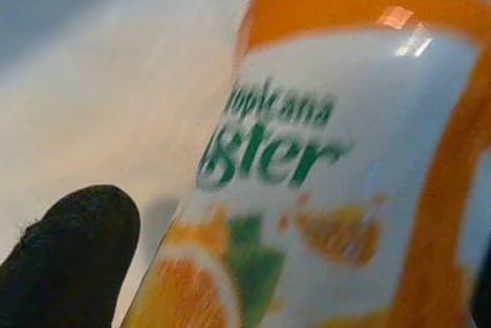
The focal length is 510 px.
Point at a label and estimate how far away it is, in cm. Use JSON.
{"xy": [348, 191], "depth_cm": 7.0}
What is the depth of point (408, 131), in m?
0.071
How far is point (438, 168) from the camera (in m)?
0.072
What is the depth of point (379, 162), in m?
0.071
